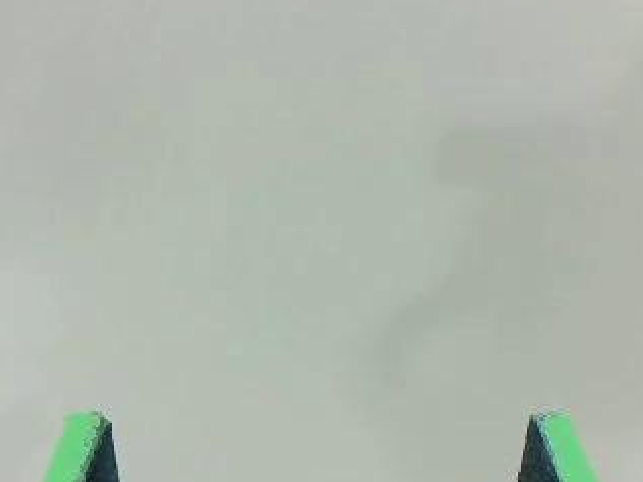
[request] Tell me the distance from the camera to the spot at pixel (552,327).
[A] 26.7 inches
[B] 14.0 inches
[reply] B
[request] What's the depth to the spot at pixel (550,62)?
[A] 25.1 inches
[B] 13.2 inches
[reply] B
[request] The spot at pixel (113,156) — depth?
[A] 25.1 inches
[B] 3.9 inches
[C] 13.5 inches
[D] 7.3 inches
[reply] C
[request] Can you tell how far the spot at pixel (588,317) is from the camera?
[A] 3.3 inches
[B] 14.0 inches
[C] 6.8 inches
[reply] B
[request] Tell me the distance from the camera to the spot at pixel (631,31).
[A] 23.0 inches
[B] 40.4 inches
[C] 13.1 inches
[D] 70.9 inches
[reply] C
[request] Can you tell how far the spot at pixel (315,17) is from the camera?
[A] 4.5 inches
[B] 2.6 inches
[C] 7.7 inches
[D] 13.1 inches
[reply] D
